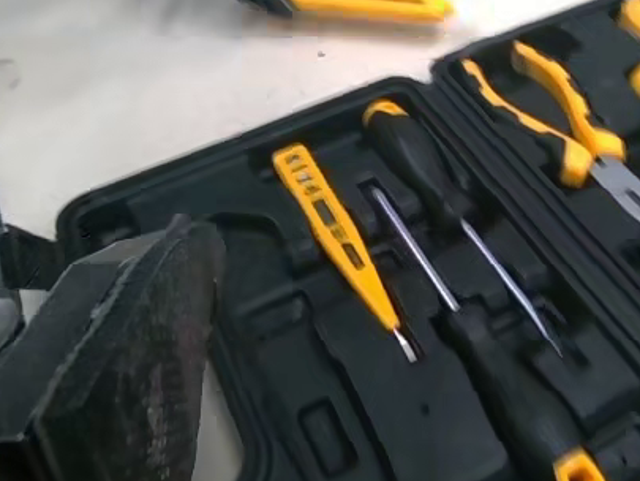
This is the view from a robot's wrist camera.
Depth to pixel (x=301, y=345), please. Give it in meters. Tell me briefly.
The depth of pixel (x=301, y=345) is 0.263 meters.

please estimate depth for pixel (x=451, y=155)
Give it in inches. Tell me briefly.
The camera is separated from pixel (x=451, y=155) by 11.8 inches.

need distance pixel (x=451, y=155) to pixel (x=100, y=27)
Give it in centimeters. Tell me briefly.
Pixel (x=100, y=27) lies at a distance from pixel (x=451, y=155) of about 27.2 centimeters.

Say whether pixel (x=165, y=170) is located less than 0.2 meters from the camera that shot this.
No.

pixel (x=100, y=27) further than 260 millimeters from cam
Yes.

